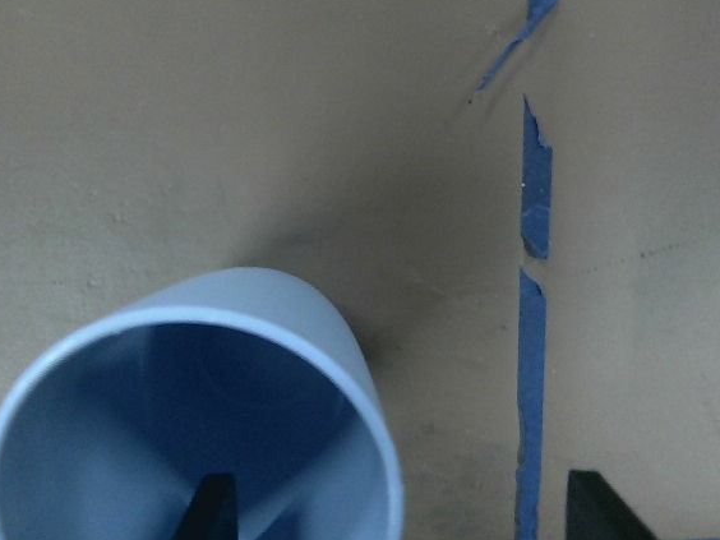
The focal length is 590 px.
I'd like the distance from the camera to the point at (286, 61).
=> It's roughly 19 cm from the lens.
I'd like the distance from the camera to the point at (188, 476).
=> It's roughly 17 cm from the lens.
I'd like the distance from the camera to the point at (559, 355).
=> It's roughly 21 cm from the lens.
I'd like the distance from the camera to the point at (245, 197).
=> It's roughly 20 cm from the lens.
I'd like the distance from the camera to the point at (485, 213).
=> It's roughly 20 cm from the lens.
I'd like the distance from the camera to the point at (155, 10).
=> It's roughly 19 cm from the lens.
